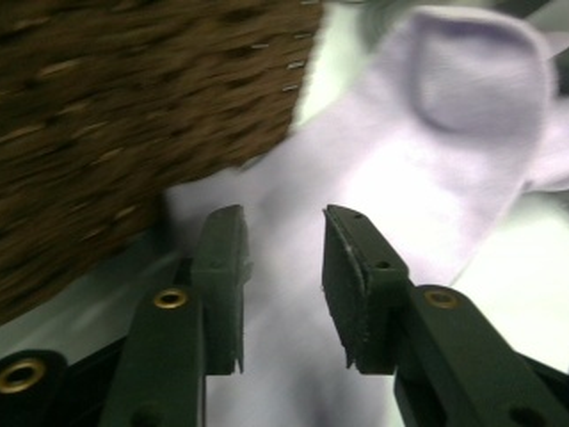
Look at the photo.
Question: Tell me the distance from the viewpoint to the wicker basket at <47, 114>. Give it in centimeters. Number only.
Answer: 7.0

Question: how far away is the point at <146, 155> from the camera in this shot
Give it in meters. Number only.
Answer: 0.103

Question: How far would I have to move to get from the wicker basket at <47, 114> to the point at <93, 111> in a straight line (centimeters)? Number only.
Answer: 1.0

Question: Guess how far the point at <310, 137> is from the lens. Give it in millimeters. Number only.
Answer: 158

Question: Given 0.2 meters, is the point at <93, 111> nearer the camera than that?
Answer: Yes.

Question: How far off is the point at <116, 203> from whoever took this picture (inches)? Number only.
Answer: 4.2

